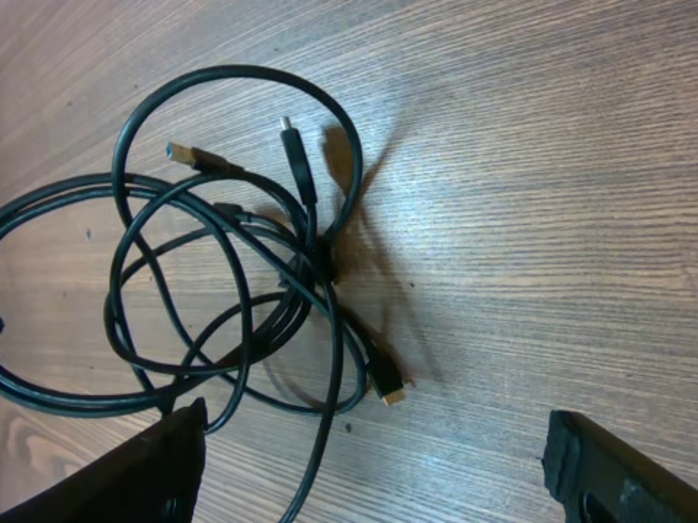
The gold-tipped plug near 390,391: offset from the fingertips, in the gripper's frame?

Right: 0.2 inches; down: 4.3 inches; forward: 5.6 inches

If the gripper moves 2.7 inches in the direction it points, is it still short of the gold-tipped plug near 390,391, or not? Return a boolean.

True

